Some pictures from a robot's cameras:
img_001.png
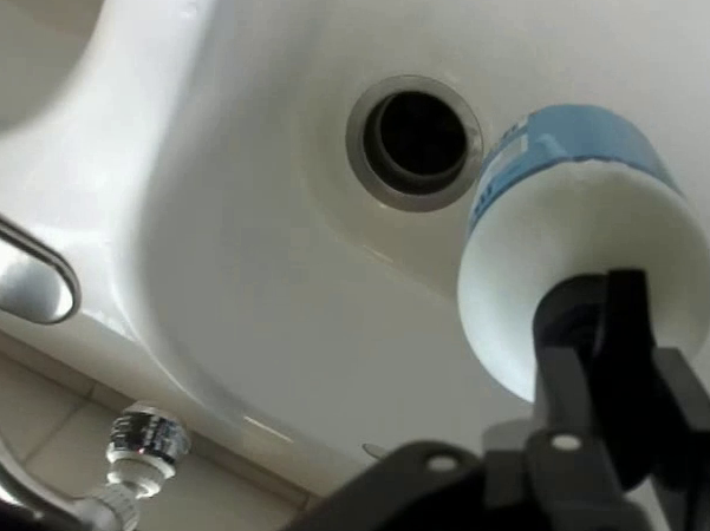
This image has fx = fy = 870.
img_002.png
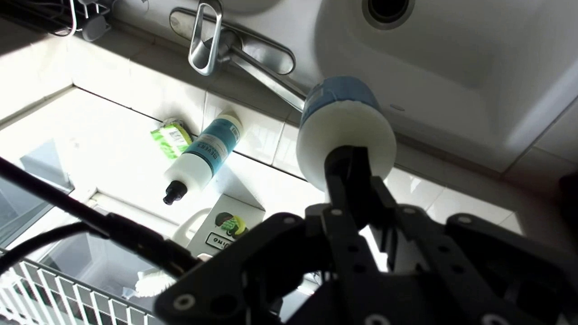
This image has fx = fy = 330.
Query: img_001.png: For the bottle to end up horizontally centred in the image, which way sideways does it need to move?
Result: Left.
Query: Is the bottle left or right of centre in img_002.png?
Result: Left.
